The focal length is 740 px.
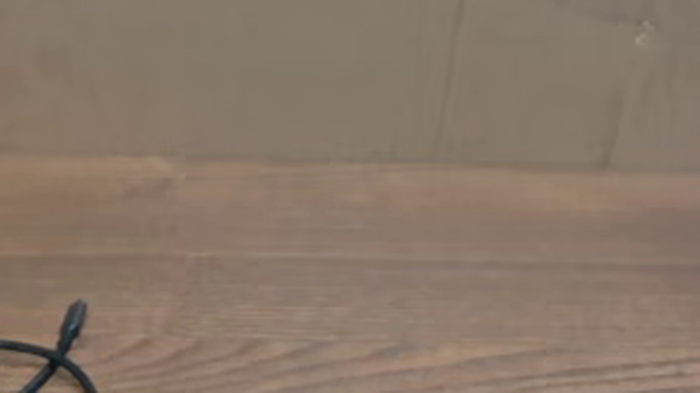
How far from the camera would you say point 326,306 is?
43.2 centimetres

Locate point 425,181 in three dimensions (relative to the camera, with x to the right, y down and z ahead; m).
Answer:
(0.059, -0.011, 0.609)

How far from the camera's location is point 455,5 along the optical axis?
1.949 feet

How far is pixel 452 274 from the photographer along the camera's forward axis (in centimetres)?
47.8

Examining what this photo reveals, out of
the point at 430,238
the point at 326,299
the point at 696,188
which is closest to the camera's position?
the point at 326,299

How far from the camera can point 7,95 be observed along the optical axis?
22.82 inches

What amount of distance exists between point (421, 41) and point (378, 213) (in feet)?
0.485

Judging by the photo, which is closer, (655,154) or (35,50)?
(35,50)

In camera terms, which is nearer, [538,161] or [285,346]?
[285,346]

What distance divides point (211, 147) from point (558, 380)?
0.348m

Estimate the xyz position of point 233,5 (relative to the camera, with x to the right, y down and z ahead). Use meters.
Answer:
(-0.091, -0.147, 0.574)

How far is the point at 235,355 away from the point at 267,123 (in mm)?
274

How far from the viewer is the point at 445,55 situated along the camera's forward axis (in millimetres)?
608

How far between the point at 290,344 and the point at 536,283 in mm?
172

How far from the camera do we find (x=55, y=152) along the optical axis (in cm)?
60.3

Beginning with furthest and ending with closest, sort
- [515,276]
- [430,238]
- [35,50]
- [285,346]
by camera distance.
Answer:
[35,50] → [430,238] → [515,276] → [285,346]

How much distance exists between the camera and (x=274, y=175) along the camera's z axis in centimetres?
59.6

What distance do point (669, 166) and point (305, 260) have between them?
0.363 meters

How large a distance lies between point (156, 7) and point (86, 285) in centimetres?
24.4

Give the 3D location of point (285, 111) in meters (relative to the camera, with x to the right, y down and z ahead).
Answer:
(-0.055, -0.069, 0.612)

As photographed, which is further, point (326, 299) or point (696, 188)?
point (696, 188)

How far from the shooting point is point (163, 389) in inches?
13.81

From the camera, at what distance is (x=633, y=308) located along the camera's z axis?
0.461m
